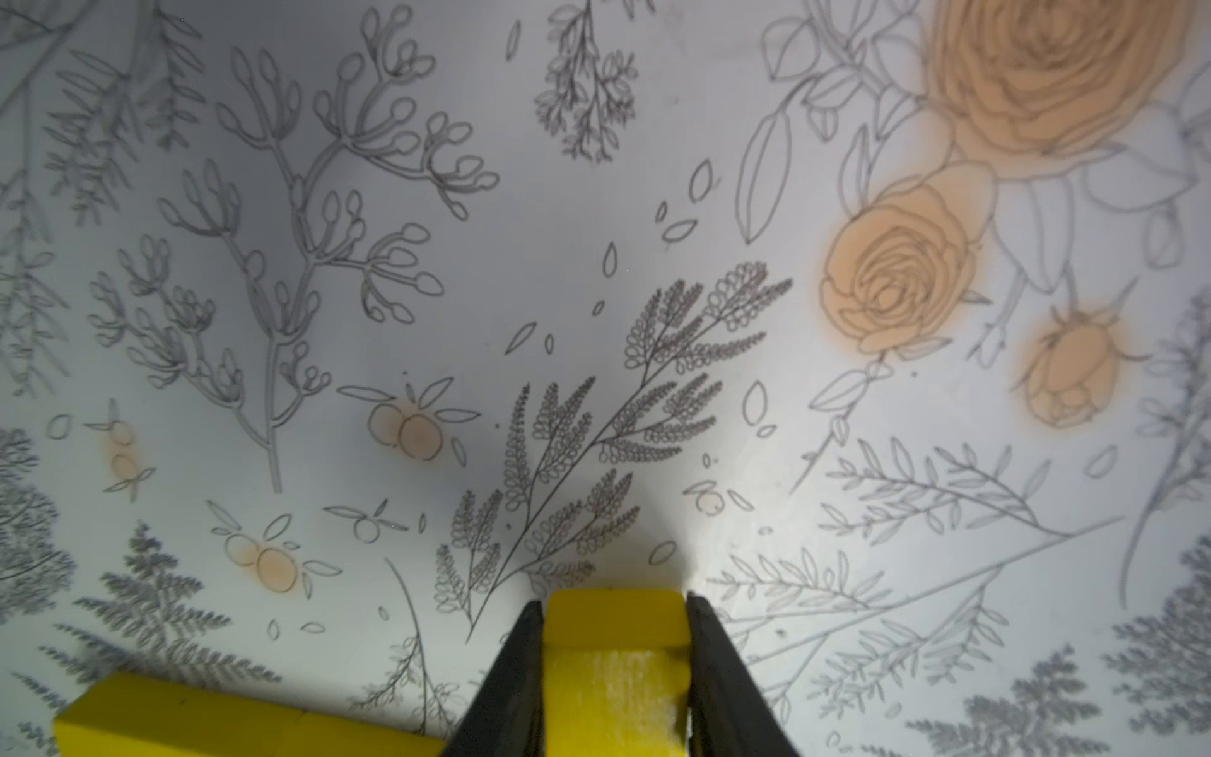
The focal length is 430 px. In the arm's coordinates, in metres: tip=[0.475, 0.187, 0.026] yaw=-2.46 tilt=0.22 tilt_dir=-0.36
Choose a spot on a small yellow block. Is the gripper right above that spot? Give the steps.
Small yellow block: pixel (615, 637)
Where the gripper would land: (613, 623)
Error right in the picture ~ 0.001 m
Error up in the picture ~ 0.007 m, ignoring height (the point only appears below the landing spot because of the viewpoint)
Picture right, in the arm's axes = (cos(yaw), sin(yaw)) = (cos(-2.46), sin(-2.46)) = (-0.777, -0.630)
Picture up, in the arm's axes = (-sin(yaw), cos(yaw)) = (0.630, -0.777)
Move = error right * picture right + error up * picture up = 0.001 * (-0.777, -0.630) + 0.007 * (0.630, -0.777) = (0.004, -0.006) m
Target = tip + move = (0.475, 0.187) + (0.004, -0.006) = (0.479, 0.181) m
Length of the move = sqrt(0.004**2 + (-0.006)**2) = 0.007 m
Lined up (within 0.02 m)? 0.007 < 0.02, so yes
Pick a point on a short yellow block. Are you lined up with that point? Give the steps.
Short yellow block: pixel (136, 716)
Where the gripper would land: (613, 623)
Error right in the picture ~ -0.137 m
Error up in the picture ~ -0.043 m
Picture right, in the arm's axes = (cos(yaw), sin(yaw)) = (cos(-2.46), sin(-2.46)) = (-0.777, -0.630)
Picture up, in the arm's axes = (-sin(yaw), cos(yaw)) = (0.630, -0.777)
Move = error right * picture right + error up * picture up = -0.137 * (-0.777, -0.630) + (-0.043) * (0.630, -0.777) = (0.079, 0.120) m
Target = tip + move = (0.475, 0.187) + (0.079, 0.120) = (0.554, 0.307) m
Length of the move = sqrt(0.079**2 + 0.120**2) = 0.144 m
Lined up (within 0.02 m)? 0.144 >= 0.02, so no
